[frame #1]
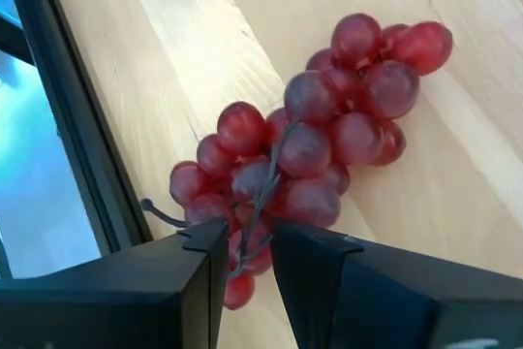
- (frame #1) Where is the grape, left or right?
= right
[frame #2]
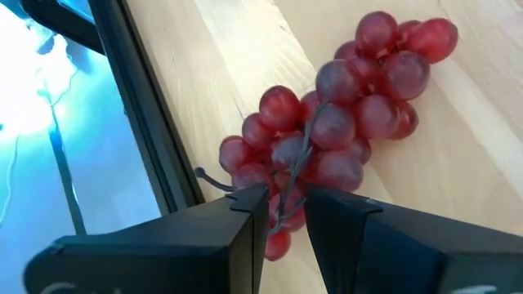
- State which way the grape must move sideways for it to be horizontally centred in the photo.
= left
